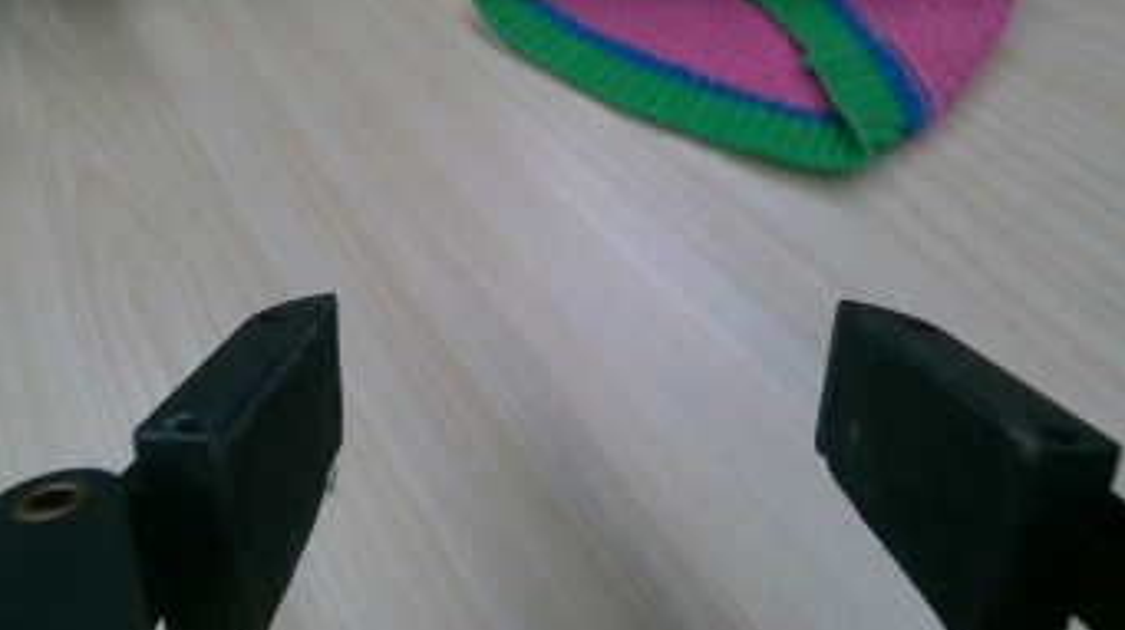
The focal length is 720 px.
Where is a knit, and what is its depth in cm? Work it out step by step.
Position in the image: (780, 18)
Edge pixels: (496, 31), (997, 31)
Size in pixels = 997 - 496 = 501 px
Physical size ≈ 15.2 cm
Depth = focal length * physical size / size in pixels = 720 * 15.2 / 501 = 21.8 cm
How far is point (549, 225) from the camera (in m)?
0.20
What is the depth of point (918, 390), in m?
0.08
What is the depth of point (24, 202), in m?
0.23
